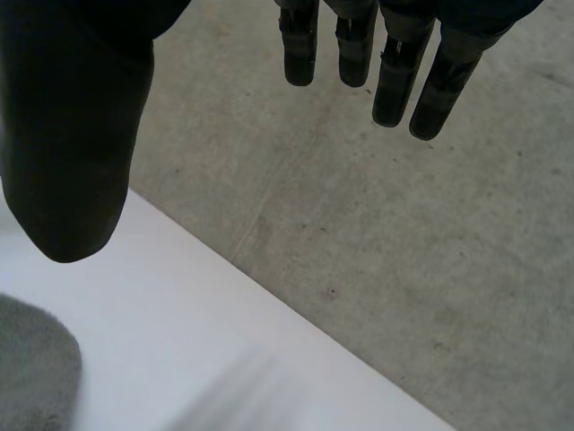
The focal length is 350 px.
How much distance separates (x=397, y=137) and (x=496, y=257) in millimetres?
256

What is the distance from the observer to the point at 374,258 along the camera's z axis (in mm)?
642

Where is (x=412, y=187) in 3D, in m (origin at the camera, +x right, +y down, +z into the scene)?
(0.223, -0.044, 0.615)

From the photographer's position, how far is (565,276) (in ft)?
1.777

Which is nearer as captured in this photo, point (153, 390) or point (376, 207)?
point (153, 390)

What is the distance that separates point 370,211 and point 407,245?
8.7 cm

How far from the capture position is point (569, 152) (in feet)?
1.751

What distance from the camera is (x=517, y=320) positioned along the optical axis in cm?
56.7

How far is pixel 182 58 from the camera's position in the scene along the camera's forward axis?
763mm

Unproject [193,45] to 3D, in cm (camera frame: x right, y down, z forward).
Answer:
(-19.4, -35.8, 75.3)

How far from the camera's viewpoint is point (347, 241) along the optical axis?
65.8 cm

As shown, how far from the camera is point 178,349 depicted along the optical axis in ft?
1.442

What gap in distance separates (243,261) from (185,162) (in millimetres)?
253

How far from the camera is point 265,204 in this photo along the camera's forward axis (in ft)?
2.335

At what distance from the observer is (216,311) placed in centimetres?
55.3

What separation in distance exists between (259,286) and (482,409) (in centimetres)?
43.9

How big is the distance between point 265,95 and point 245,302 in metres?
0.398

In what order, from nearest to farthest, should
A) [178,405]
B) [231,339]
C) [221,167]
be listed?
[178,405] → [231,339] → [221,167]

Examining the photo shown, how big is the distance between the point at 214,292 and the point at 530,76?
0.613m

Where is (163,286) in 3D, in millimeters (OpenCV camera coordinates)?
(-184, 114, 540)

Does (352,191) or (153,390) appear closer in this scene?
(153,390)

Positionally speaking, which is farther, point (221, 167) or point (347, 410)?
point (221, 167)

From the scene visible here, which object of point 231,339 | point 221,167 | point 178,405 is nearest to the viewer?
point 178,405
